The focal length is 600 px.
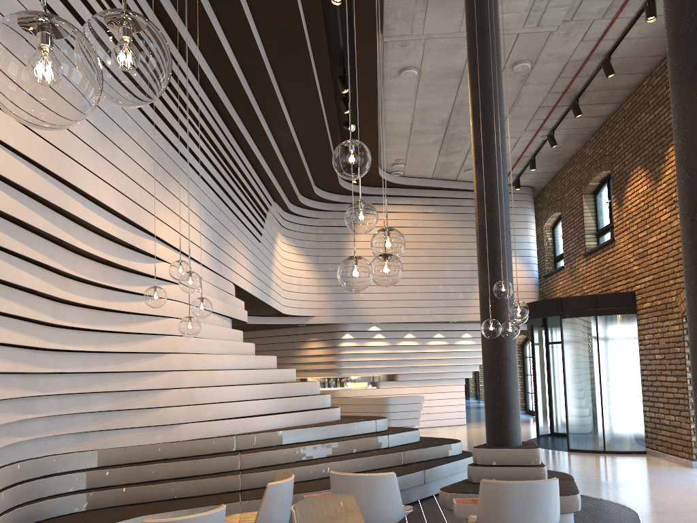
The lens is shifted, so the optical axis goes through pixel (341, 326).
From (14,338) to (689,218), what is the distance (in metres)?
3.88

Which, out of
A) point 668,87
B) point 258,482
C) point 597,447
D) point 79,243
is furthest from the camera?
point 597,447

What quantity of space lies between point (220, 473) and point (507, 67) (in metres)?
7.36

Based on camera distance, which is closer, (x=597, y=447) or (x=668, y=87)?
(x=668, y=87)

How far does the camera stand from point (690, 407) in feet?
28.7

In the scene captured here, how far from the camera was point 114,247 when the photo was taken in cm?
502

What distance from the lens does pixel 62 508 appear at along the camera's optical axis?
523cm

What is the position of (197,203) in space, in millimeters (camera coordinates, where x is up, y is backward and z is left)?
(1438, -7008, 1679)

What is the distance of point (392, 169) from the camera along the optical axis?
13803 millimetres

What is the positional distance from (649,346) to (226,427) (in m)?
7.23

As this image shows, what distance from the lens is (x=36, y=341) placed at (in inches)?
171

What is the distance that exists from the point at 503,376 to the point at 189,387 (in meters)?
3.48

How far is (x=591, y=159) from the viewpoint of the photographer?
39.9 feet

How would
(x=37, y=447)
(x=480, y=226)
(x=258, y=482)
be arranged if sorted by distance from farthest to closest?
(x=480, y=226), (x=258, y=482), (x=37, y=447)

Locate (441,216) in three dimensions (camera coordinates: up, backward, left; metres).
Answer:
(2.73, -14.89, -2.48)

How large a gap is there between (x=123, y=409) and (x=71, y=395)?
2.46ft

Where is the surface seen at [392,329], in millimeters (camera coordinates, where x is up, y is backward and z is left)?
(-86, -14860, -1260)

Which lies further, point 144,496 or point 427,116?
point 427,116

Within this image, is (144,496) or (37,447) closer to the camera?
(37,447)

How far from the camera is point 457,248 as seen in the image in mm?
14914

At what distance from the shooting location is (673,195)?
896cm

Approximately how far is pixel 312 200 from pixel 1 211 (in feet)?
35.9

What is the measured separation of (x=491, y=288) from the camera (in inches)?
256
